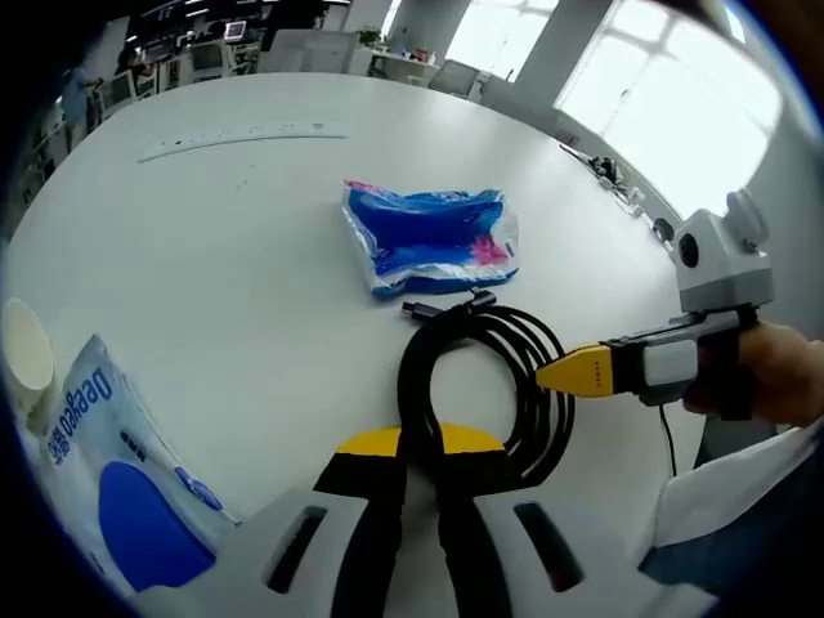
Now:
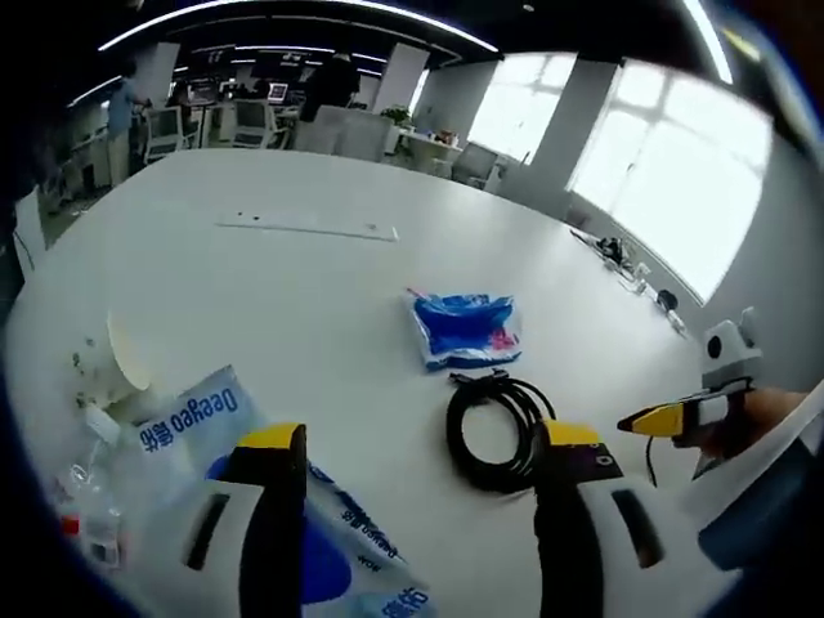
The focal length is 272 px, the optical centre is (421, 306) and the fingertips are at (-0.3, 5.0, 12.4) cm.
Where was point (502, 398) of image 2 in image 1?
[489, 337]
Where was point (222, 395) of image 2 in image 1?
[93, 380]
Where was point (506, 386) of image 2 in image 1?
[493, 319]
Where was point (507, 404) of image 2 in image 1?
[497, 346]
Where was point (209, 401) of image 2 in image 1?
[81, 392]
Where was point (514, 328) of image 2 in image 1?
[506, 236]
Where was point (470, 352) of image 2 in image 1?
[442, 268]
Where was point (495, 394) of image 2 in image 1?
[477, 332]
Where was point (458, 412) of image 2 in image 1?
[426, 364]
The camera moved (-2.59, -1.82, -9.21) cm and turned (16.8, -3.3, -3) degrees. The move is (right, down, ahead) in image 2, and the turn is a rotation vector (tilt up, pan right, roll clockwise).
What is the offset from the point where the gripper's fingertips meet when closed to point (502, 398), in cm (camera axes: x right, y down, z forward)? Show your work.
In image 1: (489, 337)
Lens distortion: too large to triangulate
Estimated depth ≈ 24.1 cm
Right of the camera ≈ 7.8 cm
Down from the camera ≈ 8.8 cm
From the fingertips = (right, down, depth) − fingertips = (7.8, 8.8, 24.1) − (-0.3, 5.0, 12.4) = (8.1, 3.8, 11.7) cm
Between the fingers? no
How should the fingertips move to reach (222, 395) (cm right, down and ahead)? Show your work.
In image 1: (93, 380)
Lens distortion: too large to triangulate
Estimated depth ≈ 14.3 cm
Right of the camera ≈ -13.7 cm
Down from the camera ≈ 6.2 cm
From the fingertips = (right, down, depth) − fingertips = (-13.7, 6.2, 14.3) − (-0.3, 5.0, 12.4) = (-13.4, 1.2, 1.9) cm
Between the fingers? no
